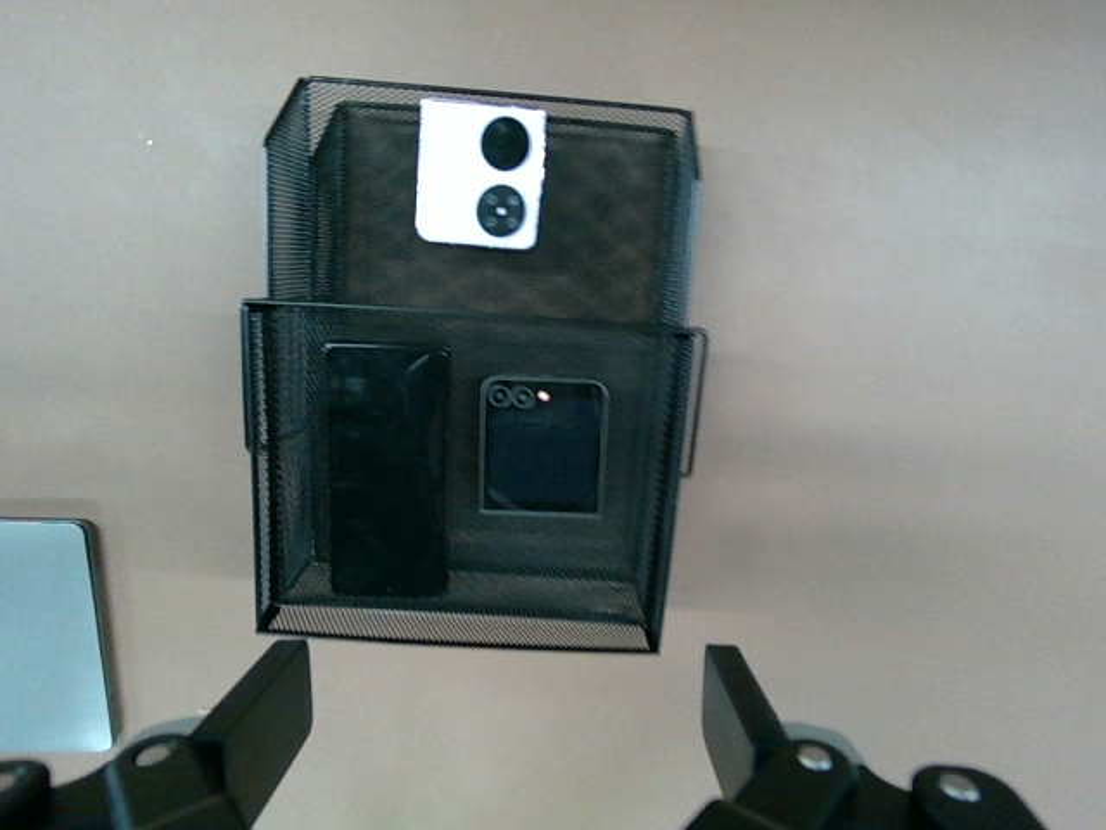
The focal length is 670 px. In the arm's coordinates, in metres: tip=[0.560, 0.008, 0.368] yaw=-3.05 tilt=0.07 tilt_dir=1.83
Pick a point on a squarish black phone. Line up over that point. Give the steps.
Squarish black phone: pixel (543, 448)
Going straight down, the gripper lands at: (529, 446)
Gap right in the picture ~ 0.008 m
Gap up in the picture ~ -0.001 m
Picture right, in the arm's axes = (cos(yaw), sin(yaw)) = (cos(-3.05), sin(-3.05)) = (-0.996, -0.091)
Picture up, in the arm's axes = (-sin(yaw), cos(yaw)) = (0.091, -0.996)
Move = gap right * picture right + gap up * picture up = 0.008 * (-0.996, -0.091) + (-0.001) * (0.091, -0.996) = (-0.008, 0.000) m
New position = tip + move = (0.560, 0.008) + (-0.008, 0.000) = (0.552, 0.008) m
Length of the move = sqrt((-0.008)**2 + 0.000**2) = 0.008 m
Lined up before the move (within 0.02 m)? 0.008 < 0.02, so yes
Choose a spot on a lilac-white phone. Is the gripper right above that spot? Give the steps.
Lilac-white phone: pixel (483, 173)
Going straight down, the gripper lands at: (529, 446)
Gap right in the picture ~ -0.026 m
Gap up in the picture ~ 0.161 m
Picture right, in the arm's axes = (cos(yaw), sin(yaw)) = (cos(-3.05), sin(-3.05)) = (-0.996, -0.091)
Picture up, in the arm's axes = (-sin(yaw), cos(yaw)) = (0.091, -0.996)
Move = gap right * picture right + gap up * picture up = -0.026 * (-0.996, -0.091) + 0.161 * (0.091, -0.996) = (0.041, -0.158) m
New position = tip + move = (0.560, 0.008) + (0.041, -0.158) = (0.601, -0.150) m
Length of the move = sqrt(0.041**2 + (-0.158)**2) = 0.163 m
Lined up (within 0.02 m)? 0.163 >= 0.02, so no
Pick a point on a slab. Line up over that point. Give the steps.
Slab: pixel (389, 466)
Going straight down, the gripper lands at: (529, 446)
Gap right in the picture ~ -0.082 m
Gap up in the picture ~ -0.011 m
Picture right, in the arm's axes = (cos(yaw), sin(yaw)) = (cos(-3.05), sin(-3.05)) = (-0.996, -0.091)
Picture up, in the arm's axes = (-sin(yaw), cos(yaw)) = (0.091, -0.996)
Move = gap right * picture right + gap up * picture up = -0.082 * (-0.996, -0.091) + (-0.011) * (0.091, -0.996) = (0.081, 0.018) m
New position = tip + move = (0.560, 0.008) + (0.081, 0.018) = (0.641, 0.026) m
Length of the move = sqrt(0.081**2 + 0.018**2) = 0.083 m
Lined up before the move (within 0.02 m)? 0.083 >= 0.02, so no
